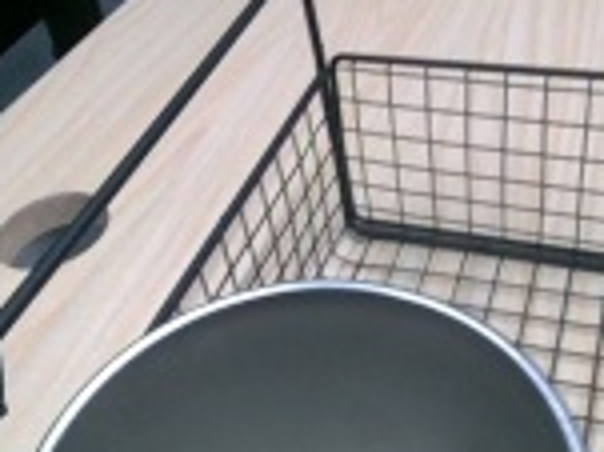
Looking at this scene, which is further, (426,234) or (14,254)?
(14,254)

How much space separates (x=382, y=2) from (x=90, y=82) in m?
0.170

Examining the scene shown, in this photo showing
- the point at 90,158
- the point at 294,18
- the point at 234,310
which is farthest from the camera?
the point at 294,18

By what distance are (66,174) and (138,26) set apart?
0.481 ft

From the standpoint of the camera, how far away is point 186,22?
0.515 m

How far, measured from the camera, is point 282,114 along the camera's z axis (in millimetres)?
423

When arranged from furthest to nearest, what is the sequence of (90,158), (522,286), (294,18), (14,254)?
1. (294,18)
2. (90,158)
3. (14,254)
4. (522,286)

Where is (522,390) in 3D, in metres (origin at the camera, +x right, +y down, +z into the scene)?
(0.035, 0.026, 0.139)

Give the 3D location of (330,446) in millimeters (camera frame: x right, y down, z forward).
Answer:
(6, 45, 179)

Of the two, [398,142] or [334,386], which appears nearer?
[334,386]

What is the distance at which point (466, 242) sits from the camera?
328 millimetres

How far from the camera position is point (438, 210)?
0.350 metres

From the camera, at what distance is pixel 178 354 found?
158 millimetres

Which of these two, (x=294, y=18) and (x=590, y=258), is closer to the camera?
(x=590, y=258)

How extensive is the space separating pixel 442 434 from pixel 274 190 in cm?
22.1

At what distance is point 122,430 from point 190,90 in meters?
0.093

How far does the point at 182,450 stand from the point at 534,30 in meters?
0.343

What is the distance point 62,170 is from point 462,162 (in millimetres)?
188

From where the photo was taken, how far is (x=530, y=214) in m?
0.340

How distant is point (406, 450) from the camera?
0.174m

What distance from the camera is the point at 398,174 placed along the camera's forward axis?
0.371 meters

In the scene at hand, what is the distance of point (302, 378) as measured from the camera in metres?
0.170

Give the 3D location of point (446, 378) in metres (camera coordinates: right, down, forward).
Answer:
(0.026, 0.027, 0.157)
